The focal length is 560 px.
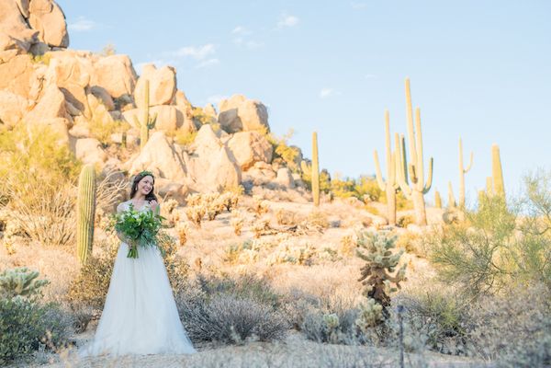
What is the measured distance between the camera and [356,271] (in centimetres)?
1164

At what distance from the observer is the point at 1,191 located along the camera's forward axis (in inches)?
666

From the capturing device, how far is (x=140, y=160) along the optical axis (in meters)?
26.5

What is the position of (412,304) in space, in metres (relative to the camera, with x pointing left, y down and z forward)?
(-1.79, 1.57, 7.27)

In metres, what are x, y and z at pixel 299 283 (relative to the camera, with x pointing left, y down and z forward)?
(-0.46, 1.90, 10.67)

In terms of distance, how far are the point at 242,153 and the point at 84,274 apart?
24.6 m

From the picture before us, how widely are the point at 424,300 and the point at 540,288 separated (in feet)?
5.73

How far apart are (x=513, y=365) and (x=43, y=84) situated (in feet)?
111

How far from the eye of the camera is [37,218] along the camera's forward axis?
16.3 meters

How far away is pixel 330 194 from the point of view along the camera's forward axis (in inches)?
1235

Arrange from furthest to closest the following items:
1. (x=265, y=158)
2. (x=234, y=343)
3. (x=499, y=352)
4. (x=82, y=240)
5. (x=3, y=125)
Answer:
(x=265, y=158) > (x=3, y=125) > (x=82, y=240) > (x=234, y=343) > (x=499, y=352)

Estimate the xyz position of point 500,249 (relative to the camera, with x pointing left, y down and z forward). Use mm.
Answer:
(-3084, 898, 7648)

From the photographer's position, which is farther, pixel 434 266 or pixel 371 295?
pixel 434 266

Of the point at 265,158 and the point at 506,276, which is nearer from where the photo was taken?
the point at 506,276

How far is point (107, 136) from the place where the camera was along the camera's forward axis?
30.9 m

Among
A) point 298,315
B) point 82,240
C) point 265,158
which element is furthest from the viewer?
point 265,158

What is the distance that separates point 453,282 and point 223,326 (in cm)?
330

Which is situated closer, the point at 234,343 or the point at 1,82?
the point at 234,343

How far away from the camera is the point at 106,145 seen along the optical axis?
30.1m

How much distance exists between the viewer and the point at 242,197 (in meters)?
26.2

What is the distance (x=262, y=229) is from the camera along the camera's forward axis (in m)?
18.5

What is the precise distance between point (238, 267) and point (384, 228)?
35.9 ft

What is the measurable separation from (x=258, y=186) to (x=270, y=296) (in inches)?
839
